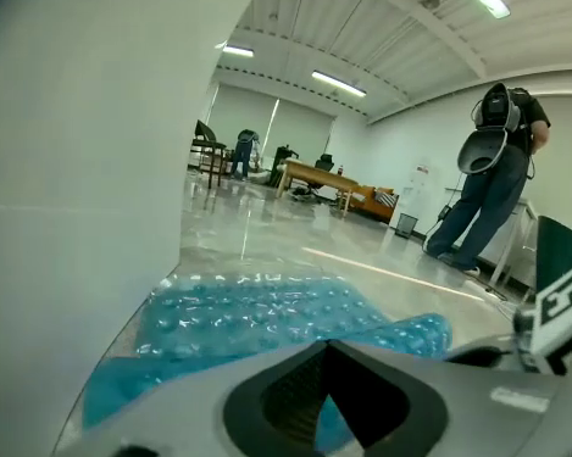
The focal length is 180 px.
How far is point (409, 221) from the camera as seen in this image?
1.927m

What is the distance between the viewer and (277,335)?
0.729 feet

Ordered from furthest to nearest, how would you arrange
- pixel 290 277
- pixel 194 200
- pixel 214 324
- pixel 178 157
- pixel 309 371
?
pixel 194 200, pixel 290 277, pixel 178 157, pixel 214 324, pixel 309 371

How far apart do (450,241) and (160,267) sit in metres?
1.765

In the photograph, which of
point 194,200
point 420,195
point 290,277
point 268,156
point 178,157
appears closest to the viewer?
point 178,157

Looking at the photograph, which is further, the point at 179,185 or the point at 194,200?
the point at 194,200

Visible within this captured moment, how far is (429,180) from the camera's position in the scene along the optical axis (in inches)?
94.76

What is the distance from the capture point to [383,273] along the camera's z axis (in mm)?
559

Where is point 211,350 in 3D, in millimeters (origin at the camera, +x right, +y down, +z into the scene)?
(-91, 135, 180)

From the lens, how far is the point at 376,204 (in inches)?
124.11

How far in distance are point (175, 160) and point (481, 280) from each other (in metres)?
1.817

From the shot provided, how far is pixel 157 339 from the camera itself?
17.5 centimetres

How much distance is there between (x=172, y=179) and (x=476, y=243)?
1.700m

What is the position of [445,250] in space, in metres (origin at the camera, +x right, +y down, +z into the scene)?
(1.314, 0.147, 1.166)

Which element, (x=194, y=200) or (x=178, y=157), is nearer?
(x=178, y=157)

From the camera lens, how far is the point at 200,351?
17.5 cm

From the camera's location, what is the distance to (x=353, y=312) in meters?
0.303

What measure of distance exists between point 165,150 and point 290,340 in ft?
1.022

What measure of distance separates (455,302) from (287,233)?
27.33 inches

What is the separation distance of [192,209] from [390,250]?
106.3cm

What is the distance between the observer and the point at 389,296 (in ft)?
1.311

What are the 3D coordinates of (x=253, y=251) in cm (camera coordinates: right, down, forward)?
(-9.1, 6.2, 50.3)

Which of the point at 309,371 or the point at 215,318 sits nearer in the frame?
the point at 309,371
